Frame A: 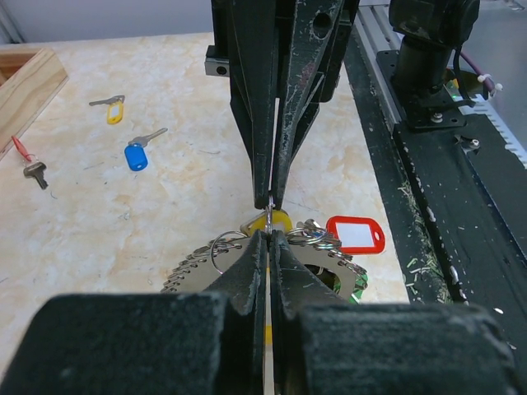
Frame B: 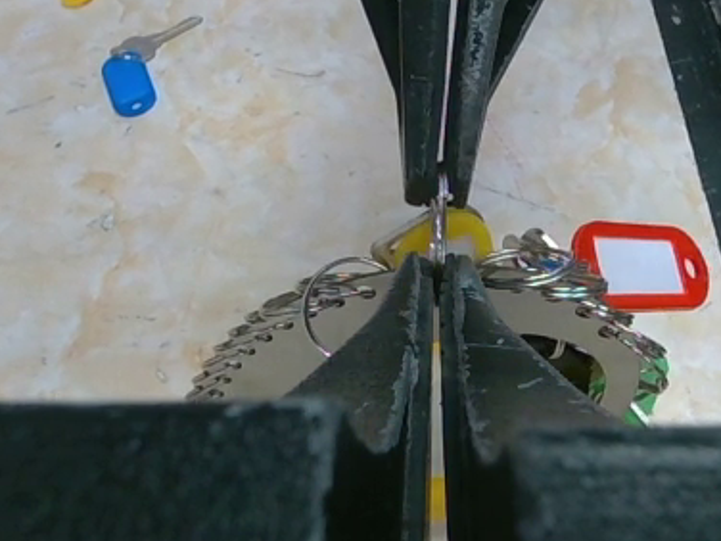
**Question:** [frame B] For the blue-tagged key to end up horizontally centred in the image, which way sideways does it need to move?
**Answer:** right

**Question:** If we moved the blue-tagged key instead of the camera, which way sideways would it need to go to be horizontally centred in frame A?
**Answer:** right

